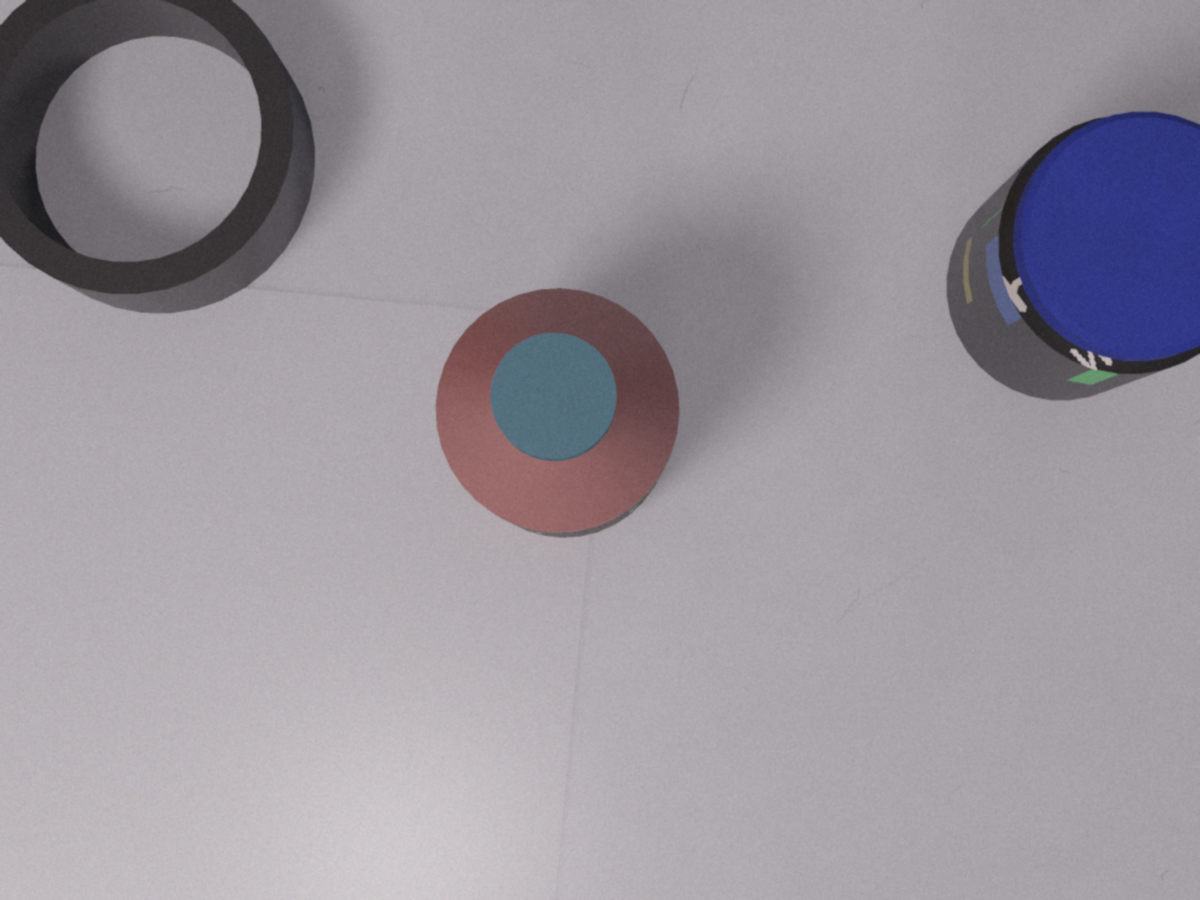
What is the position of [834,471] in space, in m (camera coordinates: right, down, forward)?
(0.071, 0.007, 0.688)

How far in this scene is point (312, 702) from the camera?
0.68 metres

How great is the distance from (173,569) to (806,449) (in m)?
0.20

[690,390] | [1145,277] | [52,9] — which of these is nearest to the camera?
[1145,277]

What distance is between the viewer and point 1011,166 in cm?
69.3

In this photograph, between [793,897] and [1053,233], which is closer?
[1053,233]

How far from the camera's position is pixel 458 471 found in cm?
58.2

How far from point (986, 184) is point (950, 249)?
0.90 inches

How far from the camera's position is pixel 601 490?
1.875ft

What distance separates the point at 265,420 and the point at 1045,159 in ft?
0.82

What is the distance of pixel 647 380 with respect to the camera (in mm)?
573

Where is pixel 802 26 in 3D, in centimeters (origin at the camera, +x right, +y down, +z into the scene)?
(6.2, -12.9, 69.5)

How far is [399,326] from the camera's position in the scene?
2.263 ft

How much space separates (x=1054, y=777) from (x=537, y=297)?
0.750 feet

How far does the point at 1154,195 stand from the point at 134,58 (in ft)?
1.02

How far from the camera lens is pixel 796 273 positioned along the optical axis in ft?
2.27

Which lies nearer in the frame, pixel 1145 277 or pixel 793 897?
pixel 1145 277

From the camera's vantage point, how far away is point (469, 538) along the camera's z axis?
2.252 feet

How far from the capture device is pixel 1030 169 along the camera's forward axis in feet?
1.95

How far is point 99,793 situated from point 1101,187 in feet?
1.12

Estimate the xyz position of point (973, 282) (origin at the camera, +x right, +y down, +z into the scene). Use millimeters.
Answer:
(105, -47, 637)

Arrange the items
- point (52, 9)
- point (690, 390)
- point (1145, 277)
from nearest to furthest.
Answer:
1. point (1145, 277)
2. point (52, 9)
3. point (690, 390)
